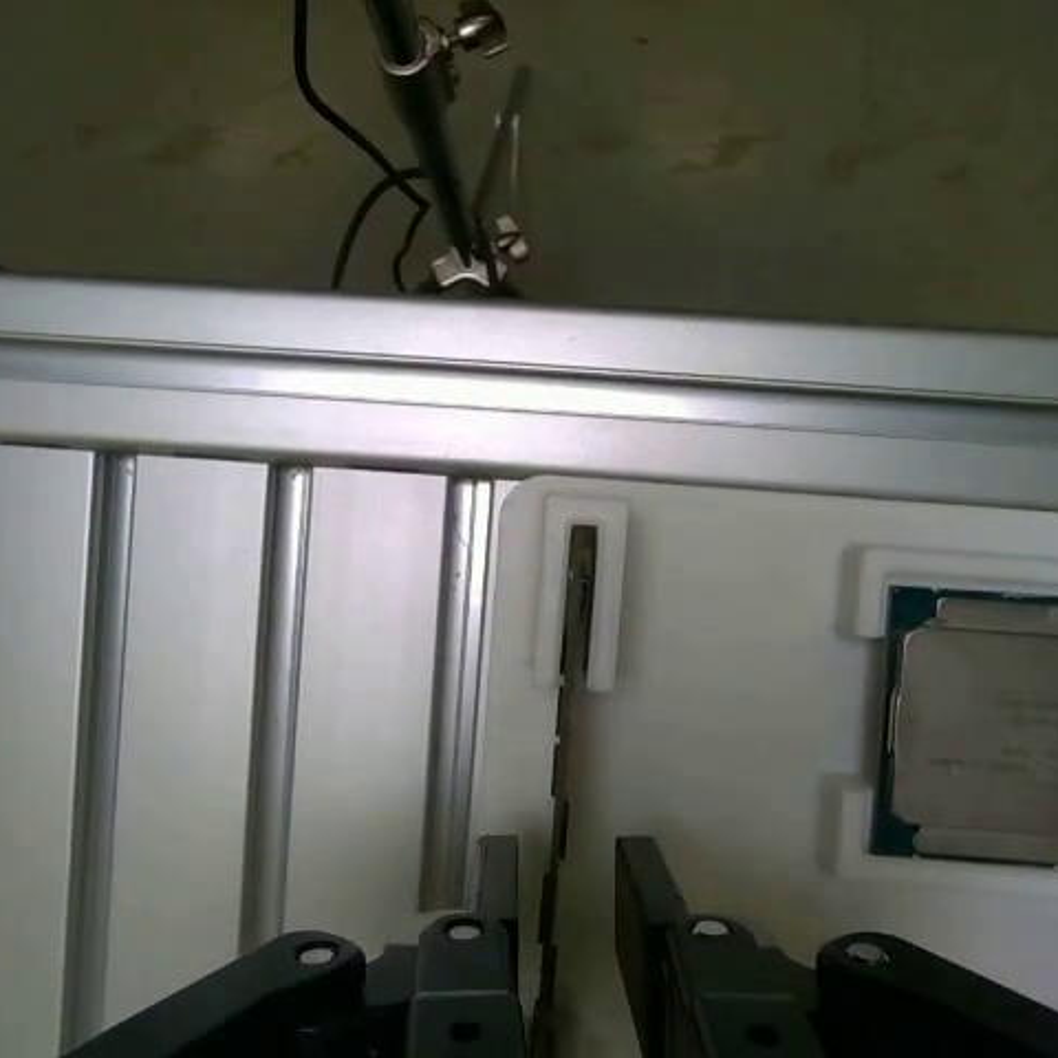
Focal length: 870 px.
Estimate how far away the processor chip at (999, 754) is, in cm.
16.5
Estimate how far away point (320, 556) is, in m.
0.190
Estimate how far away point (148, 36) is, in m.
1.070
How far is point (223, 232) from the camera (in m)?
1.055
